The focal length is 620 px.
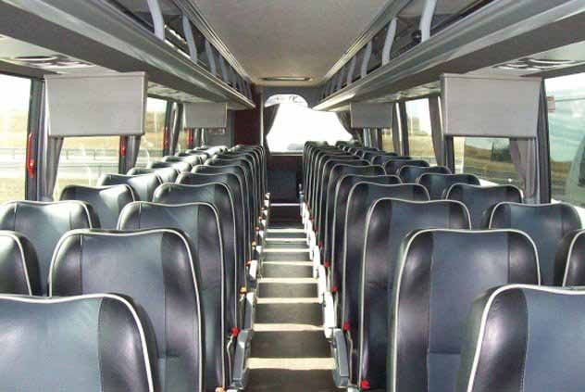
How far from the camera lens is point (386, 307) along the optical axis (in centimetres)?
321

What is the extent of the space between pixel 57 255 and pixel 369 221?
59.9 inches

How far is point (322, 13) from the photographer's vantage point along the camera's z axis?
248 inches

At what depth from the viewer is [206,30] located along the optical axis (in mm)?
7055

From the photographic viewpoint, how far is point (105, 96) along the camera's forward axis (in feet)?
14.4

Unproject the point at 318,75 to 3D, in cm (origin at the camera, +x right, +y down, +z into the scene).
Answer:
(58, -265, 1378)

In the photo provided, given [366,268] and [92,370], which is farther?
[366,268]

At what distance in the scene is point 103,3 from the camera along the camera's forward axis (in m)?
2.80

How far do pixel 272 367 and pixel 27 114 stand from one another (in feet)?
10.2

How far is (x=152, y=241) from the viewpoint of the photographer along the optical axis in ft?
7.79

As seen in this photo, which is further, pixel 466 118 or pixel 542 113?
pixel 542 113

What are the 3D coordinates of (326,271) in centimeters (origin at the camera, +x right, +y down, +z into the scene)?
(32, 70, 585)

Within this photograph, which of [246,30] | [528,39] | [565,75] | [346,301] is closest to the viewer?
[528,39]

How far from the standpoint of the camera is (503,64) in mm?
3760

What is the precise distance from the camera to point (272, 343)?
18.9ft

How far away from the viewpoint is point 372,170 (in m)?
6.48

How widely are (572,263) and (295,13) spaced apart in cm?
463

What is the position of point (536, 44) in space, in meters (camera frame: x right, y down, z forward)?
(1.14, -0.71, 2.91)

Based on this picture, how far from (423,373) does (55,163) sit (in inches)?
161

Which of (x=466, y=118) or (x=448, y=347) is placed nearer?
(x=448, y=347)

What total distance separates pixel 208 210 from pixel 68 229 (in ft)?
2.65

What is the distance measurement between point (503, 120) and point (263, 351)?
2.83 meters

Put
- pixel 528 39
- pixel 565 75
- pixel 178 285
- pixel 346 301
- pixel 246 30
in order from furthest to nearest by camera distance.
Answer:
pixel 246 30, pixel 565 75, pixel 346 301, pixel 528 39, pixel 178 285
